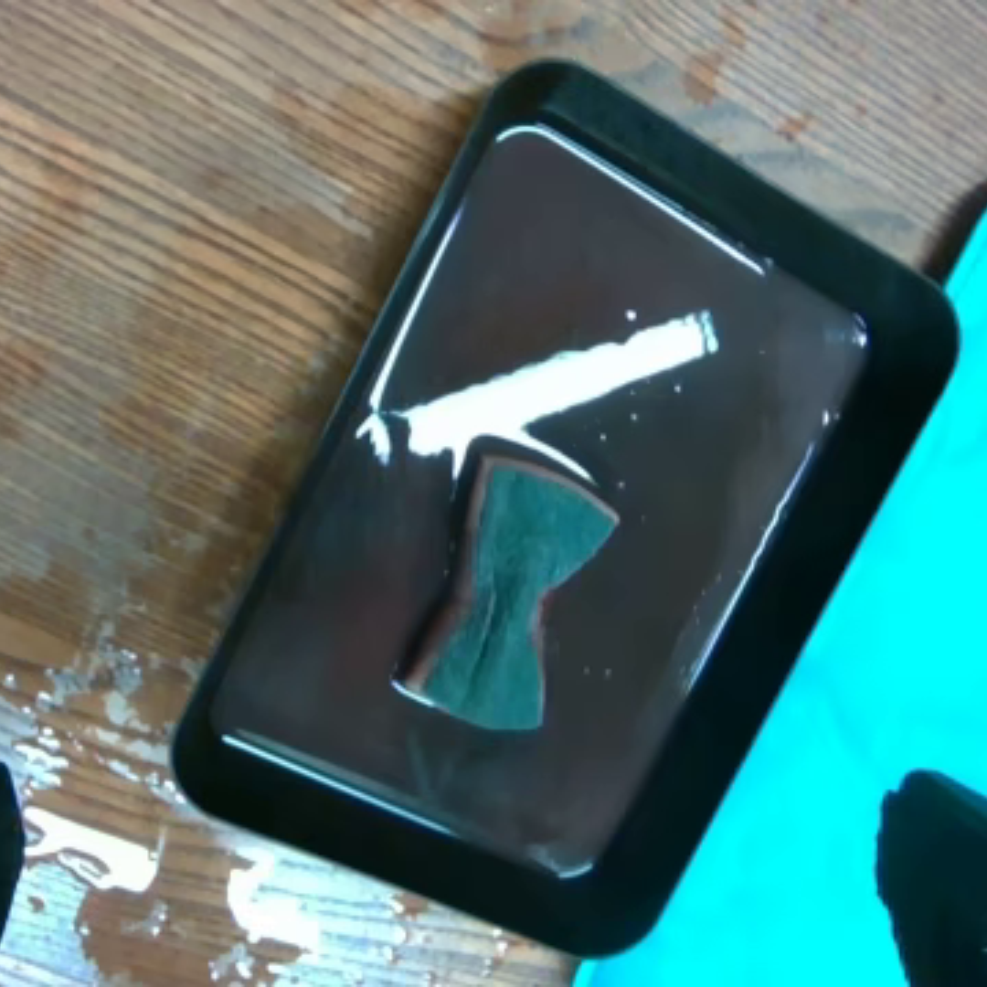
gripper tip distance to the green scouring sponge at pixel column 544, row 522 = 8.5 inches
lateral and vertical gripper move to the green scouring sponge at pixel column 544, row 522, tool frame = right by 1.2 inches and down by 2.8 inches
